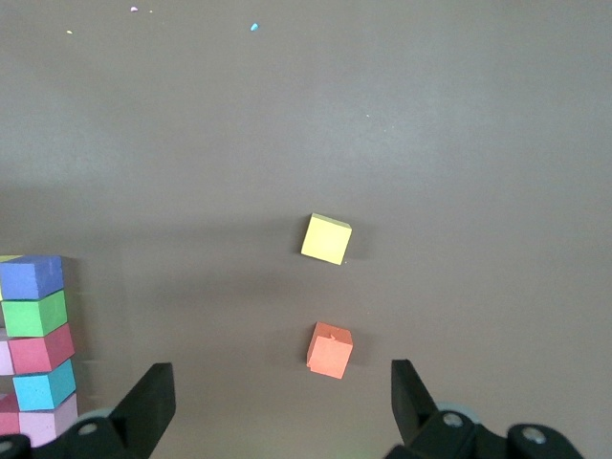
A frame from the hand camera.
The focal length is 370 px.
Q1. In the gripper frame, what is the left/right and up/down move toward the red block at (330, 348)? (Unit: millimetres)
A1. 49 mm right and 174 mm down

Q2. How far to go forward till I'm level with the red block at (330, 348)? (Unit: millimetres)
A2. about 402 mm

